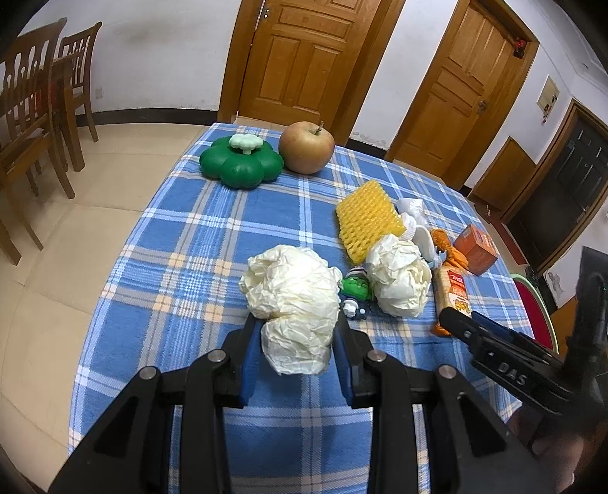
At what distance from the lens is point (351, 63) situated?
1349 millimetres

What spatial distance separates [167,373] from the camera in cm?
6.6

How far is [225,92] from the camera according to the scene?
1.33m

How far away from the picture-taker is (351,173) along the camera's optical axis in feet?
1.10

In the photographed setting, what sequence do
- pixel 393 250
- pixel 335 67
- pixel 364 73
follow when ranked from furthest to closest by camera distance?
pixel 335 67 > pixel 364 73 > pixel 393 250

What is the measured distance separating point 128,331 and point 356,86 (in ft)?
5.86

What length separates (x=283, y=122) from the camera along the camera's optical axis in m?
1.76

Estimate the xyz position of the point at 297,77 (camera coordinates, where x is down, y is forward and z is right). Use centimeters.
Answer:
(-129.9, 147.6, -4.6)

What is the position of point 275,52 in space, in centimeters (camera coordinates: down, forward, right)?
(-145.8, 131.9, -20.6)

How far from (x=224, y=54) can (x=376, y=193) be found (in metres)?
1.60

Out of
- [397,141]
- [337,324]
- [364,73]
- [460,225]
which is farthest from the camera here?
[397,141]

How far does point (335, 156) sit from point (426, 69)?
162.6 centimetres

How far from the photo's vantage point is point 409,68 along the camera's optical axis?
3.893 feet

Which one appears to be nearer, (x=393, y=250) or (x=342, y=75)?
(x=393, y=250)

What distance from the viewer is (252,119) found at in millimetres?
1723

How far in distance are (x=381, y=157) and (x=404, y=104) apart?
50.0 cm

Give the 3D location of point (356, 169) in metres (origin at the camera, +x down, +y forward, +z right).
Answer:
(-0.121, 0.350, 0.083)

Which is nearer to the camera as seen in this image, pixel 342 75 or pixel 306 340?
pixel 306 340

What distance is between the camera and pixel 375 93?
1.37 meters

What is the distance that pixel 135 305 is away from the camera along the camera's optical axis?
0.13 m

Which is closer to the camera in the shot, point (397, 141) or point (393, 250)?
point (393, 250)

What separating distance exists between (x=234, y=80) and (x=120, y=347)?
175.5 cm

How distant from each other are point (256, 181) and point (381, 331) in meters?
0.19
